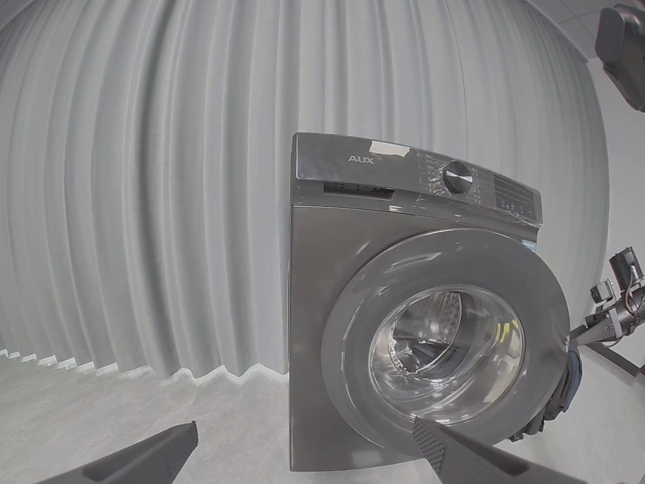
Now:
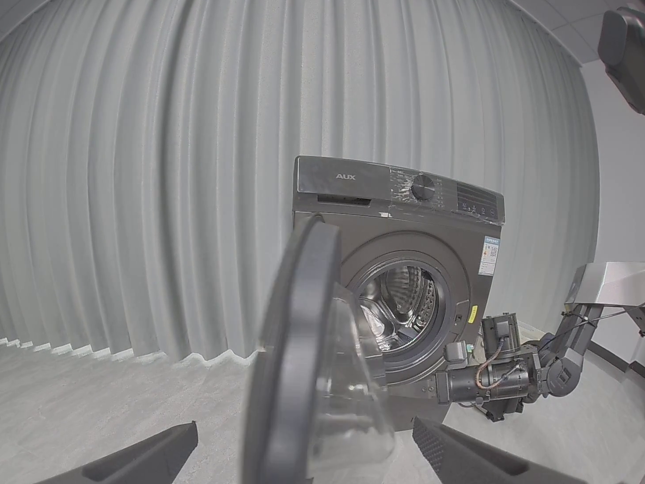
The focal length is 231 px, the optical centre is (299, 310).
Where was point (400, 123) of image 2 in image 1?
[411, 112]
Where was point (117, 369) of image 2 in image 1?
[103, 385]
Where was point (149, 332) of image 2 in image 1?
[135, 345]
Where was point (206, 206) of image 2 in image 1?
[193, 204]
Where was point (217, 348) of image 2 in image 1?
[208, 364]
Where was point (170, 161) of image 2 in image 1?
[152, 155]
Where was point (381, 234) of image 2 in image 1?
[407, 235]
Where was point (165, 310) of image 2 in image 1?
[149, 322]
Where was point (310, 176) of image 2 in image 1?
[314, 158]
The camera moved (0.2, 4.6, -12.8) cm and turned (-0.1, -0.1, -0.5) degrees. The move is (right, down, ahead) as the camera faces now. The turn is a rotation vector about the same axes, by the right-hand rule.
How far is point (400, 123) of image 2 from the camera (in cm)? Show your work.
Match in image 1: (411, 112)
Lens distortion: too large to triangulate
Depth by eye ~ 84.7 cm
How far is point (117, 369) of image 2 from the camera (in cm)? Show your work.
Match in image 1: (103, 385)
Lens distortion: too large to triangulate
Depth by eye ~ 102.4 cm
